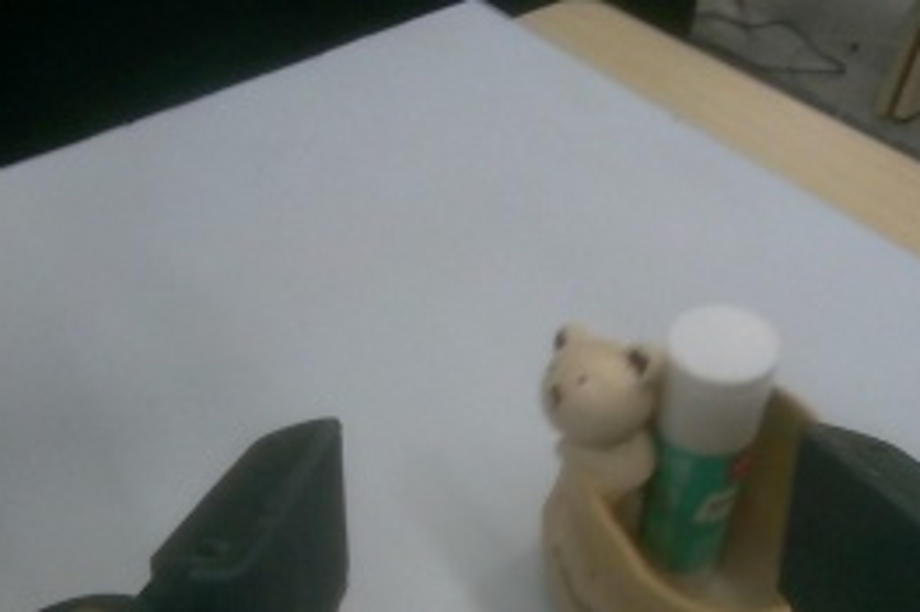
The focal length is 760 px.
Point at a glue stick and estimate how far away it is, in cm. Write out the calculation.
Pixel: (722, 340)
Endpoints: (658, 433), (748, 446)
Span in the image = √((748 − 658)² + (446 − 433)²) = 91 px
Physical span ≈ 2.2 cm
Depth = focal length × physical span ÷ span in the image = 760 × 2.2 ÷ 91 = 18.4 cm
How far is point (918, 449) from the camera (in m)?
0.282
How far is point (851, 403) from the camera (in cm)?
29.6
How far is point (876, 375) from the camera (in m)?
0.305
